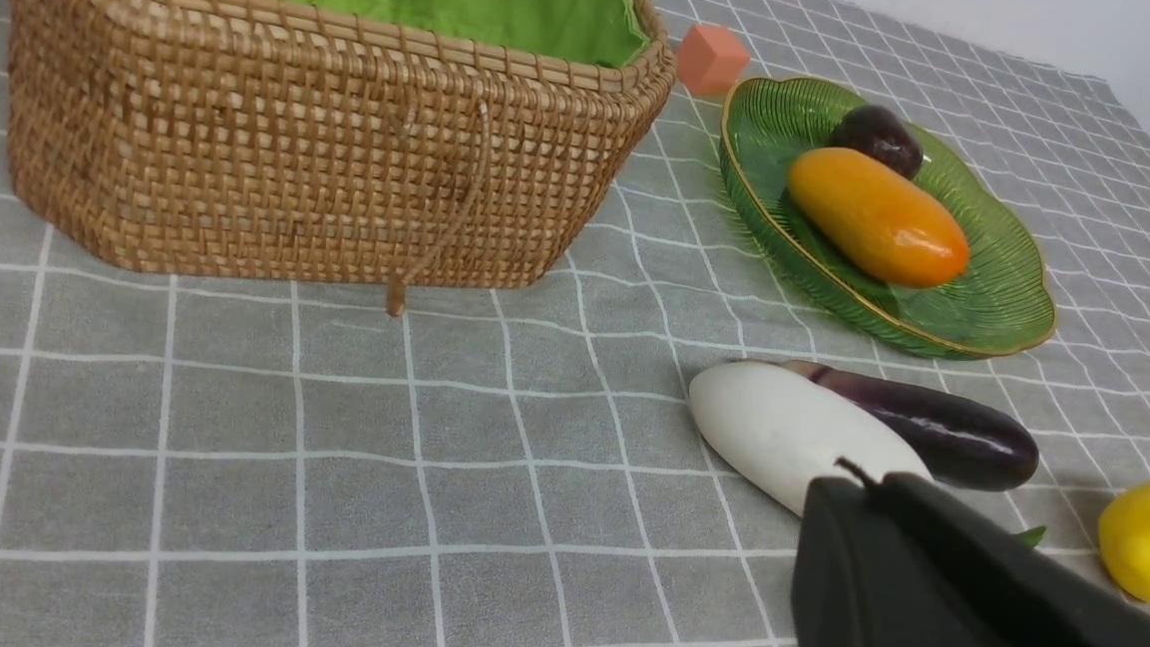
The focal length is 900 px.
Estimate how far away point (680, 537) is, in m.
0.405
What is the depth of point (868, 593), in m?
0.086
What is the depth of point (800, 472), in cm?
39.2
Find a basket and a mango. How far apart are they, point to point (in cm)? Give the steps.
Basket: at (258, 137), depth ≈ 33.4 cm
Mango: at (891, 228), depth ≈ 52.3 cm
Gap across the image ≈ 31.1 cm
Depth gap = 52.3 - 33.4 = 18.9 cm
Distance = √(gap across the image² + depth gap²) = √(31.1² + 18.9²) = 36.4 cm
